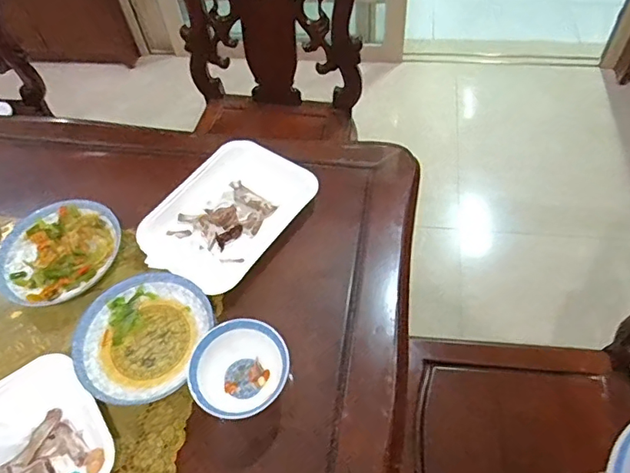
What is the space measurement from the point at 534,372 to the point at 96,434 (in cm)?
75.0

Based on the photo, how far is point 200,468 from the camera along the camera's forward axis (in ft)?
1.976

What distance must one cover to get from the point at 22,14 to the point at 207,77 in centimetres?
123.2

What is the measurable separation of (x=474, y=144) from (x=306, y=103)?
2.830ft

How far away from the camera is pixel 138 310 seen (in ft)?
2.308

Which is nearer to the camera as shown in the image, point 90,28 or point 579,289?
point 579,289

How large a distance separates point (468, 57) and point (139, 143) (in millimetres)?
1921

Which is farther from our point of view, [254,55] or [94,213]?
[254,55]

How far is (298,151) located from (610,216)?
4.770 ft

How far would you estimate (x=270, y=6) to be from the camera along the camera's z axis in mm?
1269

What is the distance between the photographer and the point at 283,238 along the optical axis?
2.551 ft

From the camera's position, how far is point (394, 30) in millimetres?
2263

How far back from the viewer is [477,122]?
2029 millimetres

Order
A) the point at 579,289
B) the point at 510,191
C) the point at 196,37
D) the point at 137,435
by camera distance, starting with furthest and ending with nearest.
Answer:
the point at 510,191 → the point at 579,289 → the point at 196,37 → the point at 137,435

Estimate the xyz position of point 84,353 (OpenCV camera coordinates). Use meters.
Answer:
(-0.294, 0.149, 0.658)

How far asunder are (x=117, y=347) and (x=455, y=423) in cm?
56.5

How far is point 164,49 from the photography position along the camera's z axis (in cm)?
244.2

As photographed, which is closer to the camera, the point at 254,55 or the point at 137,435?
the point at 137,435

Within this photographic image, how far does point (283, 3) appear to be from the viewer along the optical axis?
1.259m

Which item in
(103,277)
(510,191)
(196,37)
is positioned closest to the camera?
(103,277)

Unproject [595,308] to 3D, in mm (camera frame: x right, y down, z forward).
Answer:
(891, 228, 1641)

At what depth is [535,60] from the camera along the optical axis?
2244 millimetres

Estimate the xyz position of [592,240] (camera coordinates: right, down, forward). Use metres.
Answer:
(0.909, 0.014, 1.692)
